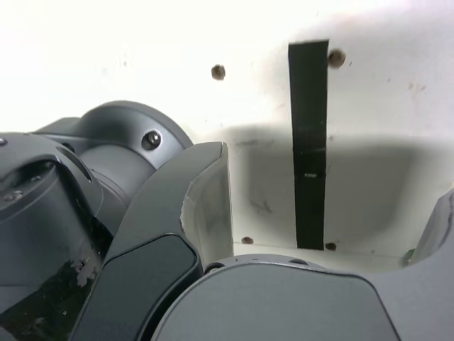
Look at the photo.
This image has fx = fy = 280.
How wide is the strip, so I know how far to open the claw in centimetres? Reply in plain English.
Best guess: 1.9 cm.
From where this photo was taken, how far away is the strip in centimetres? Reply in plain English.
Looks like 17.0 cm.
